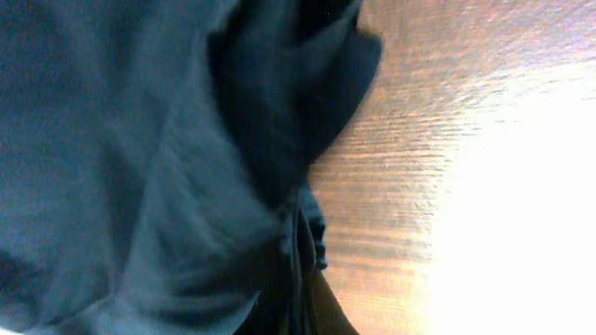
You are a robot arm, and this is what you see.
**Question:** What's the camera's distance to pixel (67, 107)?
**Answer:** Its depth is about 16.4 centimeters.

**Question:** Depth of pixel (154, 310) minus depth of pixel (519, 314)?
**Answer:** Estimated 7.3 centimeters.

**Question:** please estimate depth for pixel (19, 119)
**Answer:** Pixel (19, 119) sits about 17.2 centimeters away.

